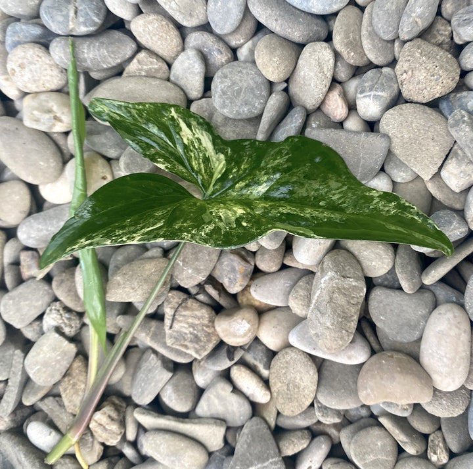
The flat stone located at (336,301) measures 2.0 centimetres across.
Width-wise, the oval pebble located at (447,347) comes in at 2.0 centimetres.
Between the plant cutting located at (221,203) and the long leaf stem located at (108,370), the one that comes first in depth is the plant cutting.
